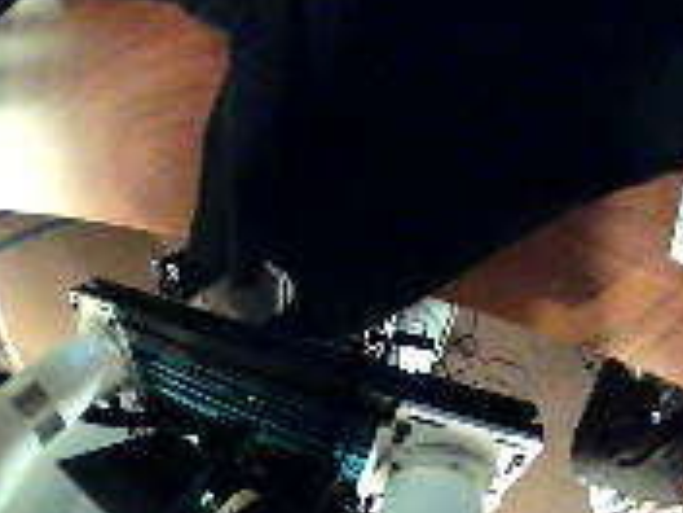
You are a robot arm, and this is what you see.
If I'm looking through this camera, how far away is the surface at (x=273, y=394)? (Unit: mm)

258 millimeters.

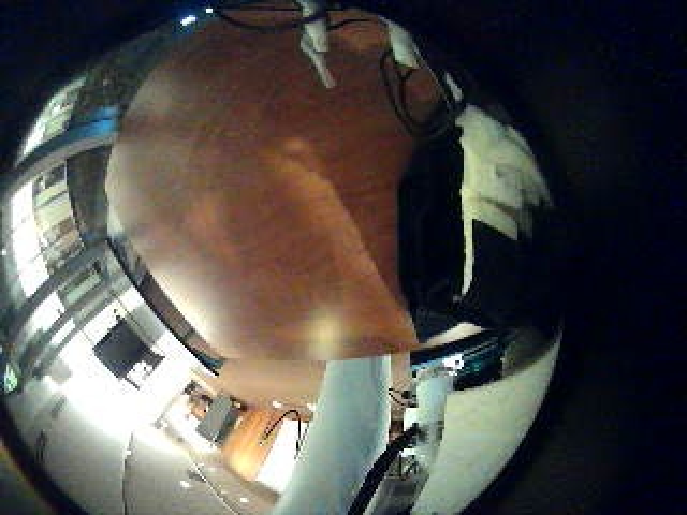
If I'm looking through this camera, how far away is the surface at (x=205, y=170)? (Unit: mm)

149 millimeters.

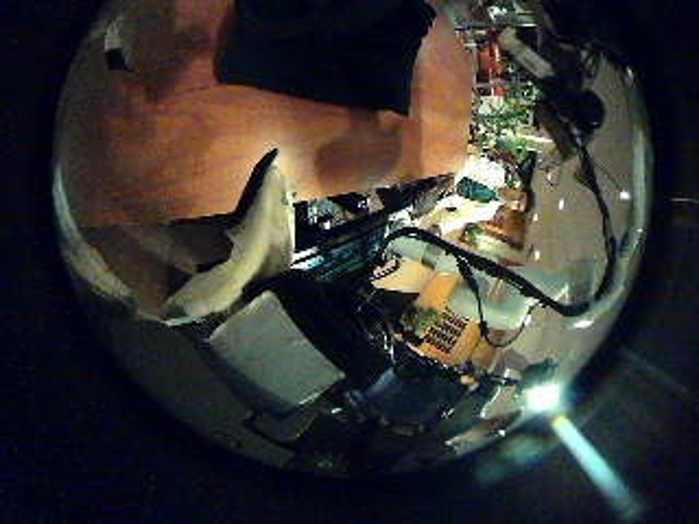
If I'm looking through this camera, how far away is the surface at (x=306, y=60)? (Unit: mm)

169 millimeters.

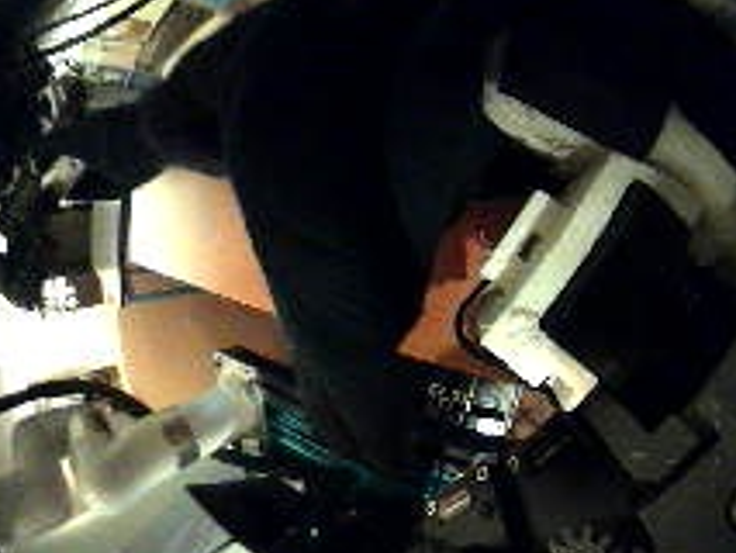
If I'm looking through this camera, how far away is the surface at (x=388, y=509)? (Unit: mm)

287 millimeters.

